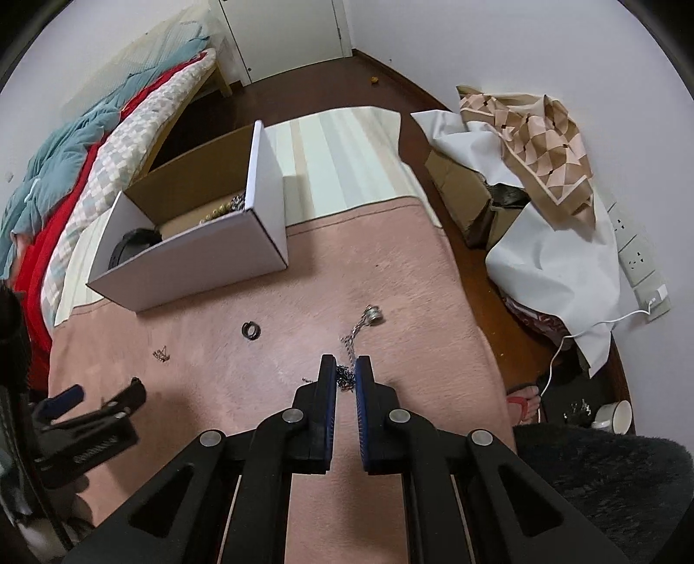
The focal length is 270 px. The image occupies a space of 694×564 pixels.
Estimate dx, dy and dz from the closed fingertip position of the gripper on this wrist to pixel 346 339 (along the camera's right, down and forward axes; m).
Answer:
(0.000, -0.007, 0.046)

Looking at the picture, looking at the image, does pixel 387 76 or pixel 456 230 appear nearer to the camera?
pixel 456 230

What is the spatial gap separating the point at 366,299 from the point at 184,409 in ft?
0.544

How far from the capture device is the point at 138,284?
6.81 inches

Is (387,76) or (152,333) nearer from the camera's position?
(152,333)

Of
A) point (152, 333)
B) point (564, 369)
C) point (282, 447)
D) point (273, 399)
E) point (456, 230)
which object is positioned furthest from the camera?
point (456, 230)

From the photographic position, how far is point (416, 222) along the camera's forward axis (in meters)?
0.206

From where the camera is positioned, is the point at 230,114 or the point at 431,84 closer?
the point at 431,84

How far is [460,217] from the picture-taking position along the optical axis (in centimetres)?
61.4

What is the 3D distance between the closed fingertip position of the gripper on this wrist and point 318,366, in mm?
47

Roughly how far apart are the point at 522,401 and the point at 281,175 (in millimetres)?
626

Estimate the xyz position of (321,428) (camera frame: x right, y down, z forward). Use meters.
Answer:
(-0.007, 0.040, 0.072)

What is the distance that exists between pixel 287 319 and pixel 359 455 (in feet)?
0.345

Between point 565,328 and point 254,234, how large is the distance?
0.551m

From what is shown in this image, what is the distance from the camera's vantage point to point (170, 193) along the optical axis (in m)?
0.229

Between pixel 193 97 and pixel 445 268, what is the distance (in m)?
2.530

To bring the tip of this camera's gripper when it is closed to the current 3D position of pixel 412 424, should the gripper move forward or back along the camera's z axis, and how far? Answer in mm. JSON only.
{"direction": "back", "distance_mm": 61}

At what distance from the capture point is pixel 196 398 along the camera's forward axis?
17.0 cm

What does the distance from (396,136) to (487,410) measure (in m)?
0.352

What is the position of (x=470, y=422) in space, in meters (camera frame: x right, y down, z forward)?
(0.079, 0.080, 0.140)

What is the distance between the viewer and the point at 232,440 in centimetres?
6.5

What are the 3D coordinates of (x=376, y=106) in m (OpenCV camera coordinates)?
(0.154, -0.938, 1.084)

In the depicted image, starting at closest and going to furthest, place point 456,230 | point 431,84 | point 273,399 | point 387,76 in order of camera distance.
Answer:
point 273,399
point 456,230
point 431,84
point 387,76

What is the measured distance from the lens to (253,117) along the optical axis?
122.7cm

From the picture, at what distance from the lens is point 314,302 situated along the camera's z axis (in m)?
0.190

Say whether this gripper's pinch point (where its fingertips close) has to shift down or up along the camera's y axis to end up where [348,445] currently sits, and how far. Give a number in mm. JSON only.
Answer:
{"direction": "down", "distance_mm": 56}

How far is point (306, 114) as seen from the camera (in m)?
1.134
